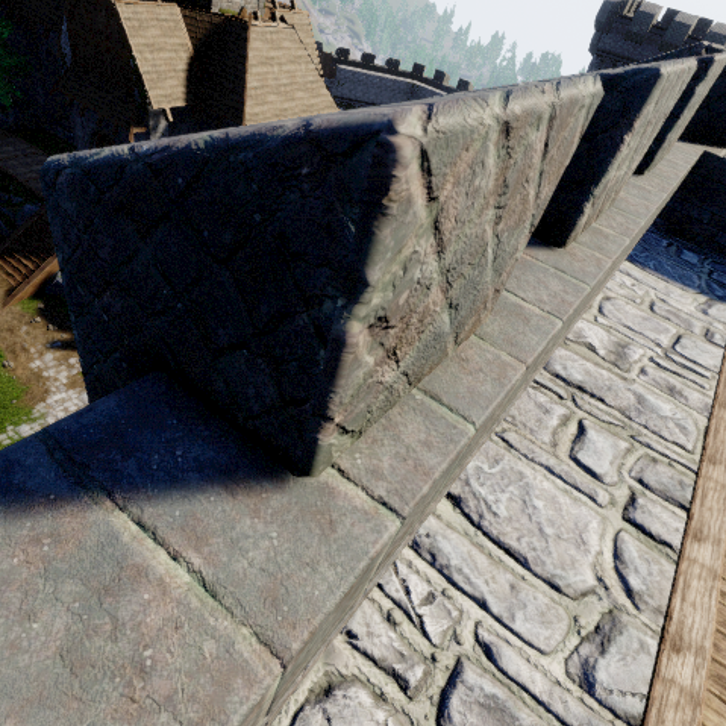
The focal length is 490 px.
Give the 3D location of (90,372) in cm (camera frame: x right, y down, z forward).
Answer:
(-116, 4, 199)

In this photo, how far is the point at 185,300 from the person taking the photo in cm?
135

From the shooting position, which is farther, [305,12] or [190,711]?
[305,12]

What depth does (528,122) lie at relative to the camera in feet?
4.17

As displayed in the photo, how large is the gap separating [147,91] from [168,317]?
2429cm

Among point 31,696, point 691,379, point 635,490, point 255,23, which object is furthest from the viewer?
point 255,23

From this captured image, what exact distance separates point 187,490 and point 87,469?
0.28 m

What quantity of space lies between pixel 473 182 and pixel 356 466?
0.86 meters

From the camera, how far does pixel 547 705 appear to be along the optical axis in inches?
81.1

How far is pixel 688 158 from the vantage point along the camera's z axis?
241 inches

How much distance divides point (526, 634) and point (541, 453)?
1257 millimetres

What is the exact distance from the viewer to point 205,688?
961 millimetres

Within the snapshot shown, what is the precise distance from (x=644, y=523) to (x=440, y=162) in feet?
9.56

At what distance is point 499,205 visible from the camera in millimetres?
1460

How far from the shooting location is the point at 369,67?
182 feet

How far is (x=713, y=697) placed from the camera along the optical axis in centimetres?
228

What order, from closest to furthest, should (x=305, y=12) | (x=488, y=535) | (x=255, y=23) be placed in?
(x=488, y=535) → (x=255, y=23) → (x=305, y=12)

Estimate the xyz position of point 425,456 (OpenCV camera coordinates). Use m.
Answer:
(0.20, 0.32, 1.61)

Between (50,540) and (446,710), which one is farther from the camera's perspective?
(446,710)

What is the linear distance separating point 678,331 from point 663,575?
3102 millimetres

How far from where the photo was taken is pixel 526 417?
3.50 metres

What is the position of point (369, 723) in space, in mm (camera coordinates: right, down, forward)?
(22, 1447, 1837)

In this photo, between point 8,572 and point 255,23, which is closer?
point 8,572
